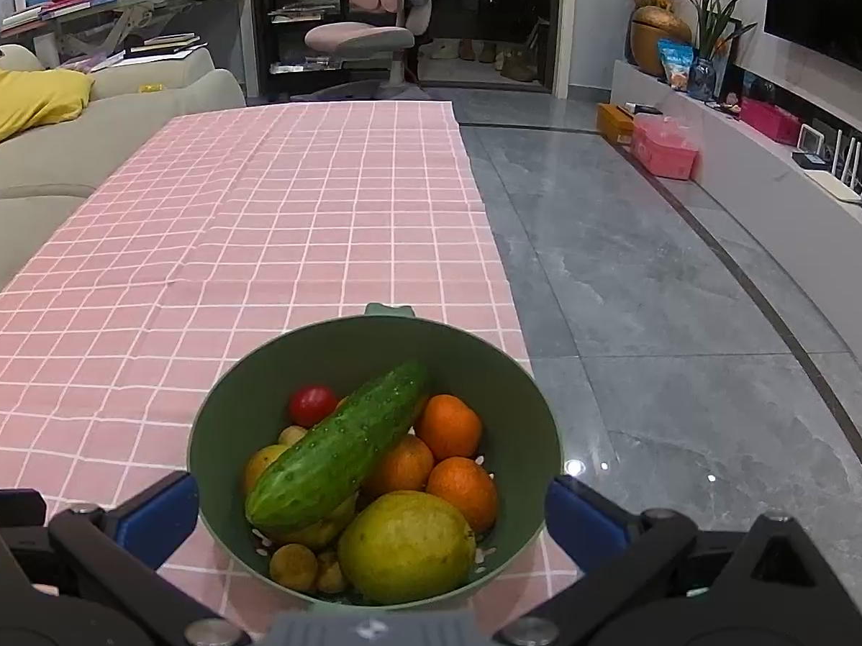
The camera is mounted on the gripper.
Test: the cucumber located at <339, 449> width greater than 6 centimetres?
no
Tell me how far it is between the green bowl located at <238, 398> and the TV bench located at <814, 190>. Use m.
about 1.632 metres
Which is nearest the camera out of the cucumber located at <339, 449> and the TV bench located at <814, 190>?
the cucumber
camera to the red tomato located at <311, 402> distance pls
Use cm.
about 33.9 centimetres
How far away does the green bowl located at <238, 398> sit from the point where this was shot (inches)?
about 12.4 inches
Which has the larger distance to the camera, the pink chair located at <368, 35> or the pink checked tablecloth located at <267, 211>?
the pink chair
